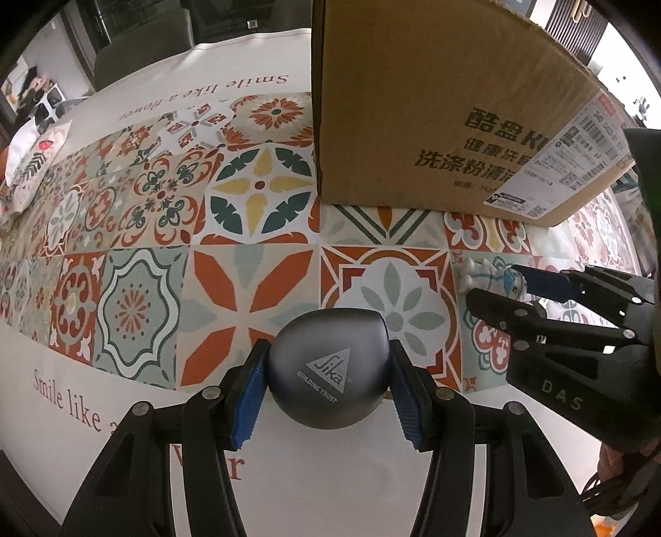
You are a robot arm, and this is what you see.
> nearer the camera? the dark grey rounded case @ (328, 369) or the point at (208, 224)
dark grey rounded case @ (328, 369)
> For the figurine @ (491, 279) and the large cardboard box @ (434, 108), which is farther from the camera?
figurine
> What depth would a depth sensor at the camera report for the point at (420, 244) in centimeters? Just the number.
16.5
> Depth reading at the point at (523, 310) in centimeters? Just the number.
9.9
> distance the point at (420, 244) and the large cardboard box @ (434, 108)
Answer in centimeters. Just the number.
9.6
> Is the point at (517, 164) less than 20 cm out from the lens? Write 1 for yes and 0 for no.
1
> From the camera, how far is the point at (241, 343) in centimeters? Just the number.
14.2
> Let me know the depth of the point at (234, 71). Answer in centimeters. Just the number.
24.7
